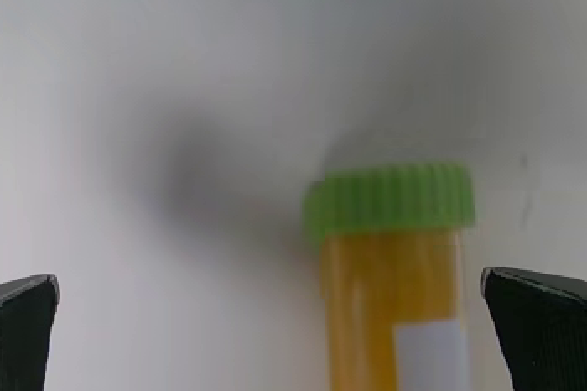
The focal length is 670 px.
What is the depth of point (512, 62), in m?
0.15
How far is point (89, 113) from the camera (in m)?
0.15
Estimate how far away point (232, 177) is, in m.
0.15
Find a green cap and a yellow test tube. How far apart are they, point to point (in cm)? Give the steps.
Green cap: pixel (410, 195), depth ≈ 13.0 cm
Yellow test tube: pixel (383, 225), depth ≈ 13.2 cm
Offset in the image plane ≈ 0.8 cm
Depth offset = 13.2 - 13.0 = 0.2 cm
Total distance = √(offset in the image plane² + depth offset²) = √(0.8² + 0.2²) = 0.8 cm
